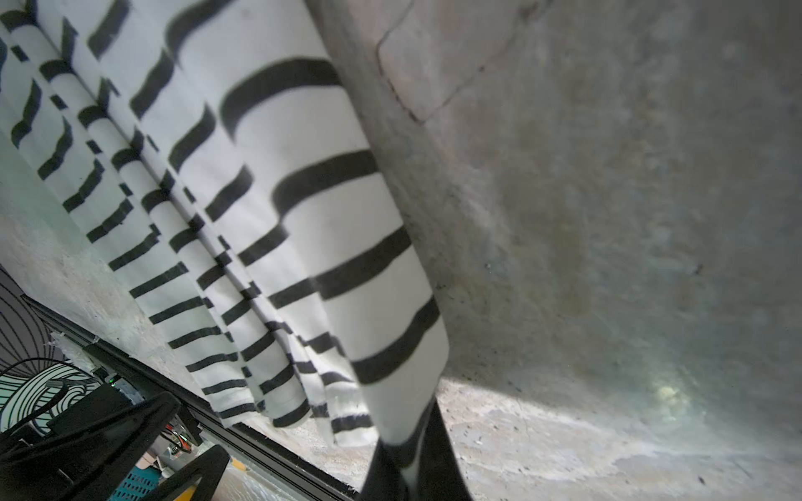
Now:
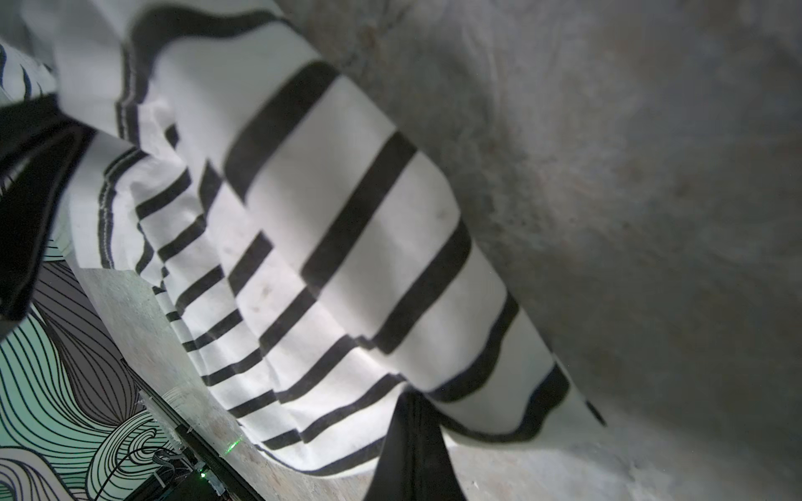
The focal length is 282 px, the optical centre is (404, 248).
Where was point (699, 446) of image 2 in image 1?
out of view
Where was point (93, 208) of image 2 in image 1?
out of view
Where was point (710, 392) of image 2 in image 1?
out of view
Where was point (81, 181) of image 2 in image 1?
out of view
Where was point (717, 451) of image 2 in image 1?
out of view
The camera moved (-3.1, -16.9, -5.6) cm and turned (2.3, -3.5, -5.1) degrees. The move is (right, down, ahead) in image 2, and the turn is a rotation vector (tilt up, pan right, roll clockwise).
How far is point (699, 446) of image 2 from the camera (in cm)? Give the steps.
Same point in image 1: out of view, so can't triangulate
Depth by eye ≈ 5.9 cm
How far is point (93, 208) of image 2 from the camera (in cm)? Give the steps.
Same point in image 1: out of view, so can't triangulate
Depth by eye ≈ 12.1 cm
